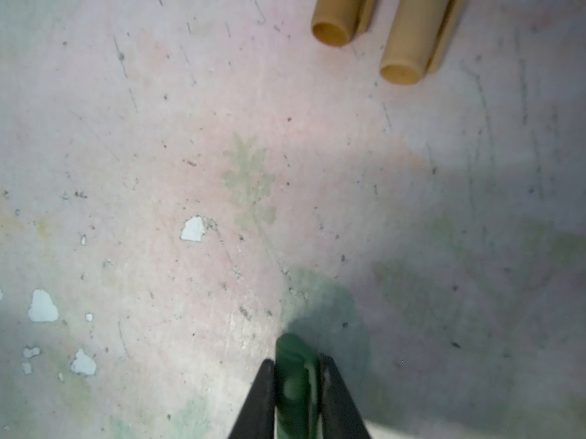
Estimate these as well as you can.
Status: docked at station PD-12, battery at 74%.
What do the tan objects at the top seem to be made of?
Plastic, by the look of it
Guess how far the spot at column 293, row 380 is from the lens. Tell me briefly.
Depth: 8.8 cm.
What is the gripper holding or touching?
It seems to have a dark green, rounded-tip object between its black fingers.
Depth estimate for the point at column 25, row 64, please. Tell me briefly.
About 11.9 cm.
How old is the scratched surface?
Can't tell from the photo
Of the point at column 96, row 115 and the point at column 489, row 247, which lies nearer to the camera? Answer in a sentence.
I'd say the point at column 489, row 247.
From this vantage point, how far off is the point at column 256, row 337? Tell me briefly.
Maybe 10.1 cm.
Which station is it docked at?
PD-12
